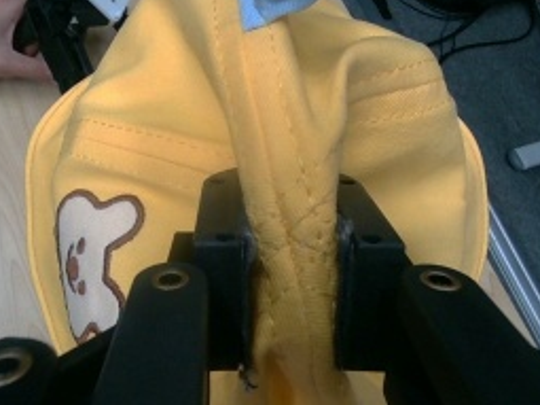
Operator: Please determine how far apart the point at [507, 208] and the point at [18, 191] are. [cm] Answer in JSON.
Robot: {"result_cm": 137.2}
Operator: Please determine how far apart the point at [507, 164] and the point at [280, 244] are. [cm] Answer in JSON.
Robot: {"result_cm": 157.3}
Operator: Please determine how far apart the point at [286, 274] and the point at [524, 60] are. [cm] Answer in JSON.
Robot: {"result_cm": 188.8}
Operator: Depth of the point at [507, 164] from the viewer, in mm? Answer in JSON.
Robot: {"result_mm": 1478}
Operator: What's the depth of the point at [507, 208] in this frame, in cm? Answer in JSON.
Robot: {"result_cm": 141.7}
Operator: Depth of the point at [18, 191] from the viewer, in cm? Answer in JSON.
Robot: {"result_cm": 41.3}
